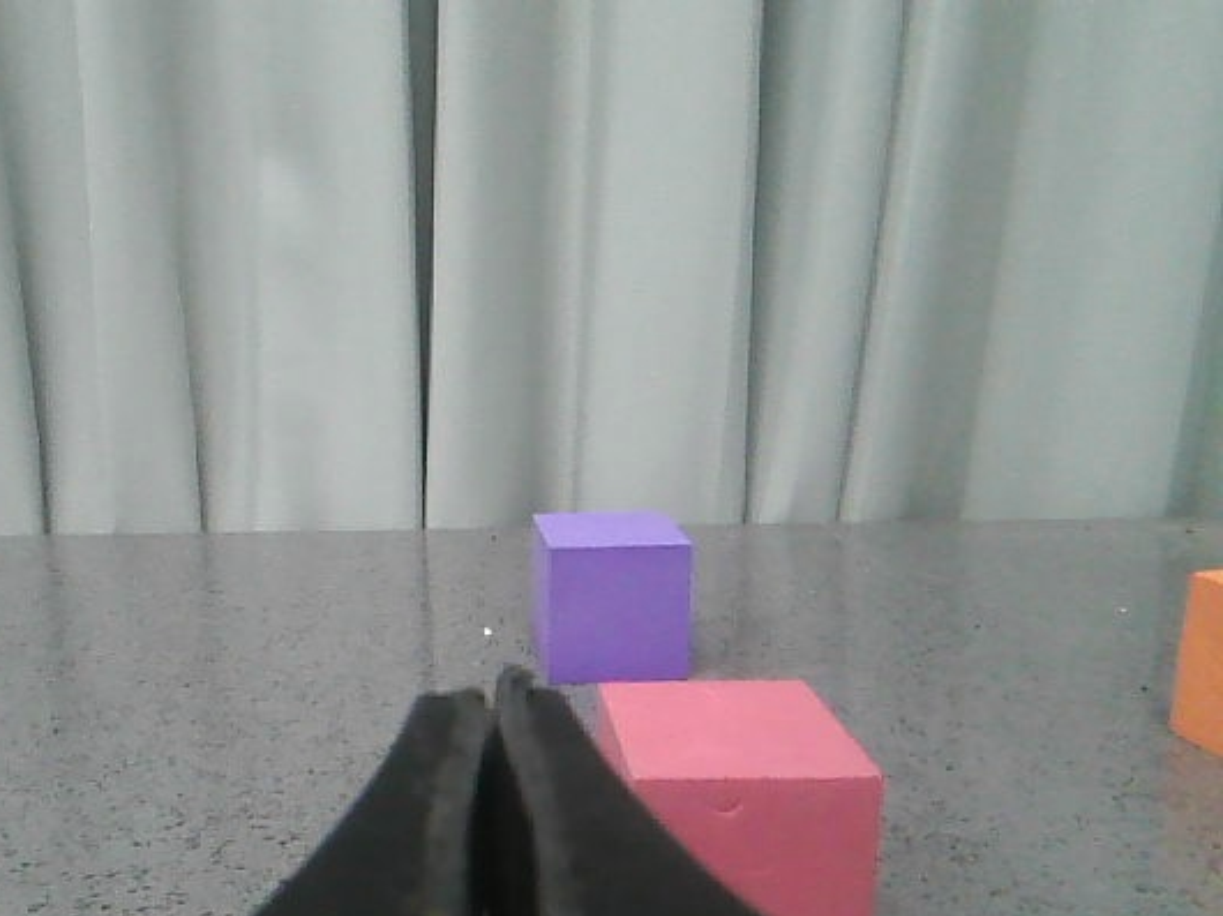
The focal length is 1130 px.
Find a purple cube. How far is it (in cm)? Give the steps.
Pixel: (610, 566)
Edges: (536, 597), (691, 597)
Apparent size = 691 - 536 = 155 px
Physical size ≈ 6.5 cm
Depth = focal length × physical size / apparent size = 1130 × 6.5 / 155 = 47.4 cm
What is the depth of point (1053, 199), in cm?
71.1
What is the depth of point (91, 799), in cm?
38.7
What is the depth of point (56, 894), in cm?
33.1
